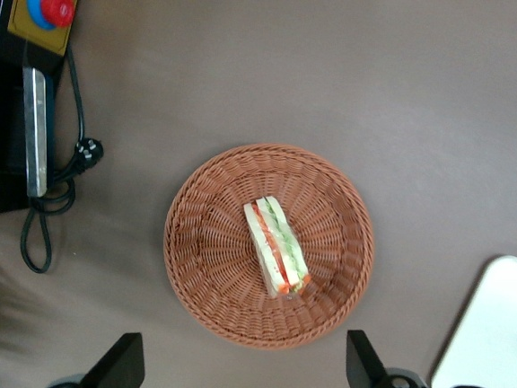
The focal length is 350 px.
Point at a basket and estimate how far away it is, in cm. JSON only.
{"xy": [213, 269], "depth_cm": 53.1}
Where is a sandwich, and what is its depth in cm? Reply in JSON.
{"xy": [279, 251], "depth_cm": 43.4}
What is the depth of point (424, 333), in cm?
56.3
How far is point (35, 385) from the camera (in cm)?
58.6
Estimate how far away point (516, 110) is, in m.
0.499
